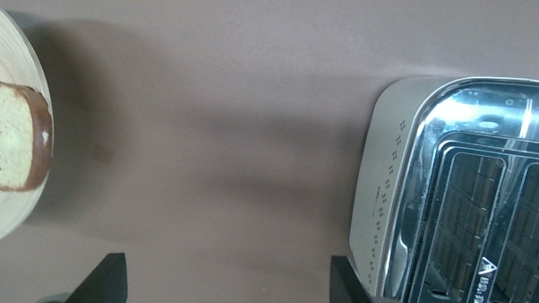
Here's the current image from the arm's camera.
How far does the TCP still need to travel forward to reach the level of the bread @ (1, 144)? 21.0 centimeters
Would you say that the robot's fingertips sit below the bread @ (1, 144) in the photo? yes
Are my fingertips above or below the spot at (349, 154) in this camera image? below
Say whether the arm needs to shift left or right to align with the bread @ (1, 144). left
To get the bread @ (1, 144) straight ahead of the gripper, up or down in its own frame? up
